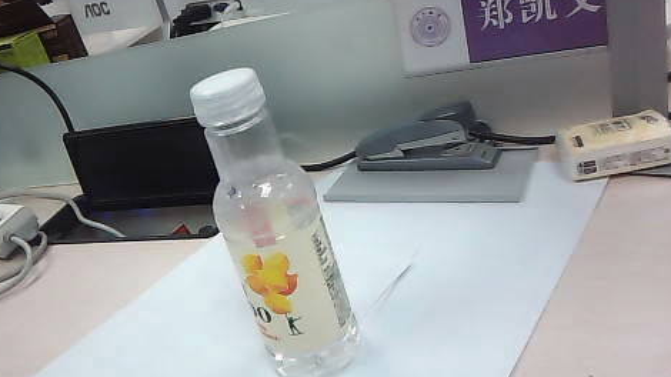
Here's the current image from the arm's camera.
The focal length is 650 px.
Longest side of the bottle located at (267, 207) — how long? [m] About 0.202 m
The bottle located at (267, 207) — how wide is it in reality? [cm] About 5.9 cm
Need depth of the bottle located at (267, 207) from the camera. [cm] About 37.3 cm
